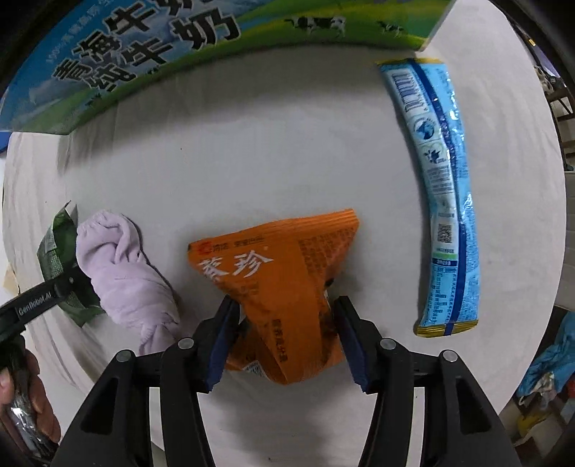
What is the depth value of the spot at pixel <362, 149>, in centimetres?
~11.4cm

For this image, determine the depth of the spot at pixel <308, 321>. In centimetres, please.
~9.8cm

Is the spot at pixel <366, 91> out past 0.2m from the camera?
nope

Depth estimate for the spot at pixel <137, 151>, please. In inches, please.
~5.4in

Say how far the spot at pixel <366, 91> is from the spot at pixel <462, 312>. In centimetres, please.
~15.1cm

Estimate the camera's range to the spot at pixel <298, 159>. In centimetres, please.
~12.1cm

